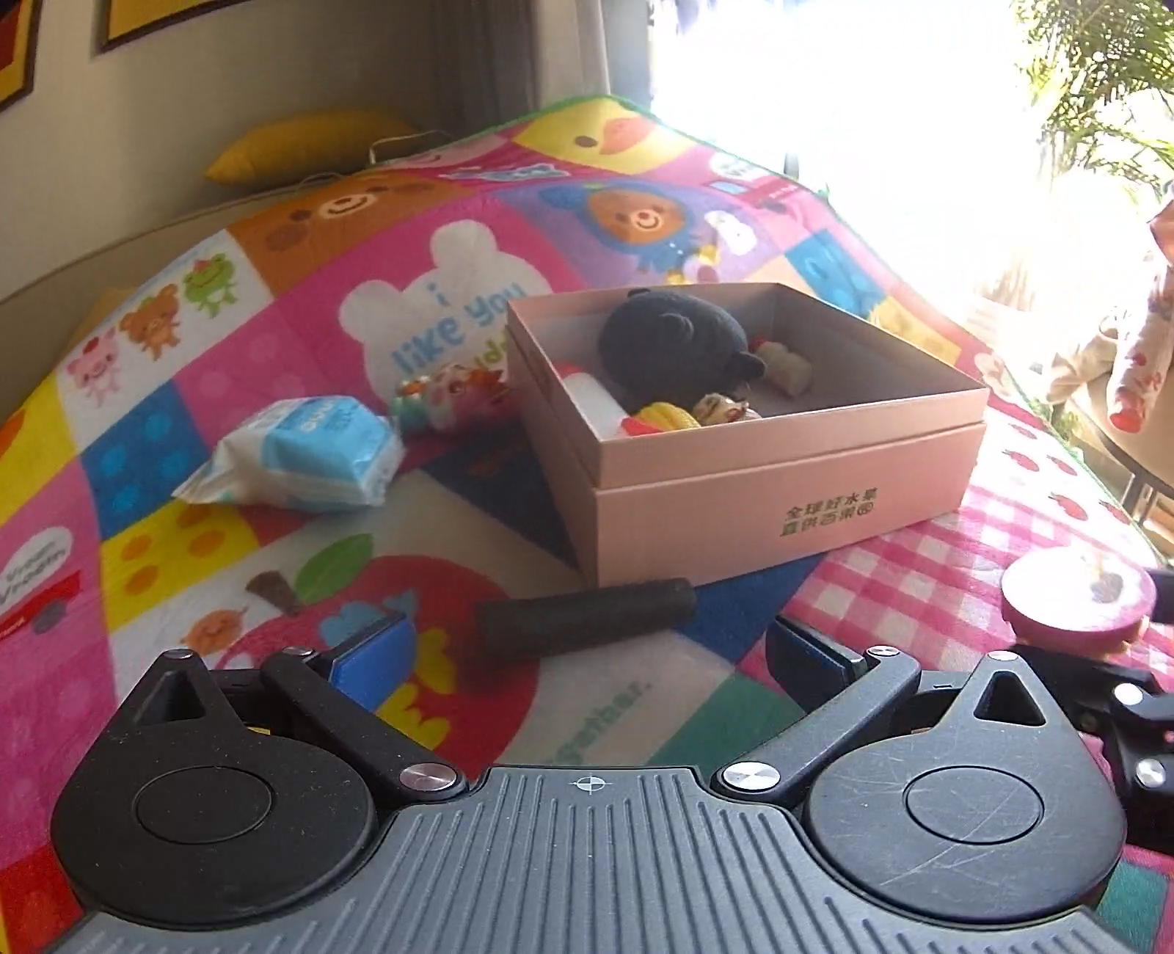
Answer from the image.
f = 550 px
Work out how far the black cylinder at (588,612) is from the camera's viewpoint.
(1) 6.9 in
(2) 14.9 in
(1) 6.9 in
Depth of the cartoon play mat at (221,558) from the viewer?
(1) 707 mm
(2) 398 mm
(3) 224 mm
(3) 224 mm
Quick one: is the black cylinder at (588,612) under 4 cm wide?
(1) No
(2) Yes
(2) Yes
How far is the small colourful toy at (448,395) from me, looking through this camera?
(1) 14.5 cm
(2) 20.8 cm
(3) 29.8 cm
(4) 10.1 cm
(3) 29.8 cm
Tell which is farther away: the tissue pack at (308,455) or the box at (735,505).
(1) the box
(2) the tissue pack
(2) the tissue pack
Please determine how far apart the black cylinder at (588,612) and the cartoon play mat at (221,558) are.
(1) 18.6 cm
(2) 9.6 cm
(1) 18.6 cm
